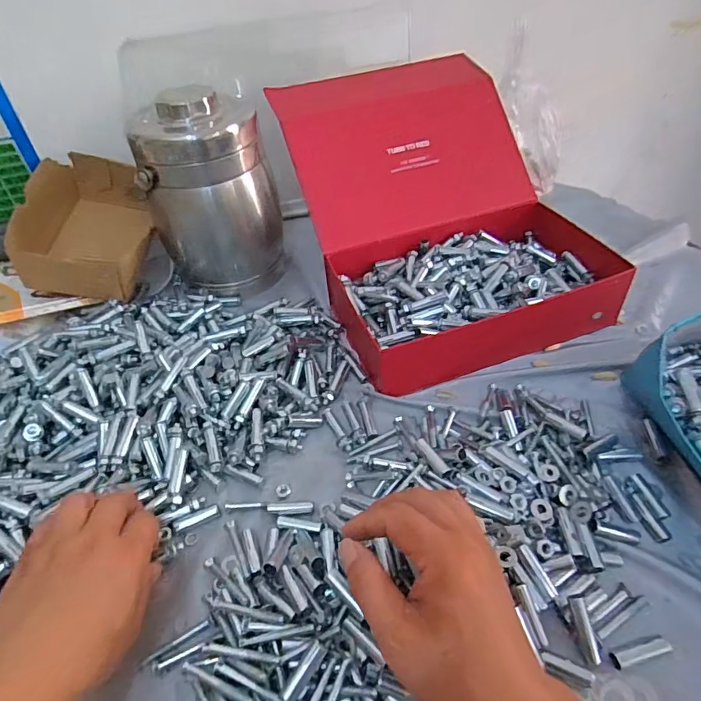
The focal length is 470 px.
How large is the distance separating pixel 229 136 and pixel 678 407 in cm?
51.2

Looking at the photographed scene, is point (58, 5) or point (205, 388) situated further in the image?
point (58, 5)

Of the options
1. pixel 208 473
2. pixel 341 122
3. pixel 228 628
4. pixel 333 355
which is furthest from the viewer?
pixel 341 122

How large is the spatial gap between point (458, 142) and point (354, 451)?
423 mm

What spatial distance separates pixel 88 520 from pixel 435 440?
0.944ft

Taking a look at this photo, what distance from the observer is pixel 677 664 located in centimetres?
31.3

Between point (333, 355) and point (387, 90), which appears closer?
point (333, 355)

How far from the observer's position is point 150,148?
0.513 meters

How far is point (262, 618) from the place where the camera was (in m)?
0.335

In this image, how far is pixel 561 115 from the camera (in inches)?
54.53

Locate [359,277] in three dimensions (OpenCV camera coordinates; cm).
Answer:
(1.2, -8.9, 57.1)

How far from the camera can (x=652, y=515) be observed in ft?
1.253

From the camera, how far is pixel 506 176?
24.32 inches

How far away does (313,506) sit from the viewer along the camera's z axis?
405 millimetres

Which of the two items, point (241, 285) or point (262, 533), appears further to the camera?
point (241, 285)

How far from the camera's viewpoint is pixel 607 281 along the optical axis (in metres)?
0.495

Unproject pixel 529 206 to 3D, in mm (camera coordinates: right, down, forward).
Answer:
(236, -189, 614)

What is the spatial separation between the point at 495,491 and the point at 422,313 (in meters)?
0.196

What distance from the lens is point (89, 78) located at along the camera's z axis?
24.38 inches

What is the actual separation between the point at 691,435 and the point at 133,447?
475mm

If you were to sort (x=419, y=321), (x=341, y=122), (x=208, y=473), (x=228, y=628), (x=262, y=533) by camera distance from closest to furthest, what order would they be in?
(x=228, y=628) < (x=262, y=533) < (x=208, y=473) < (x=419, y=321) < (x=341, y=122)

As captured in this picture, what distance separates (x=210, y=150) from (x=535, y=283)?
39.2cm

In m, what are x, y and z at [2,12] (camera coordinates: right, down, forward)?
(-0.412, -0.399, 0.552)
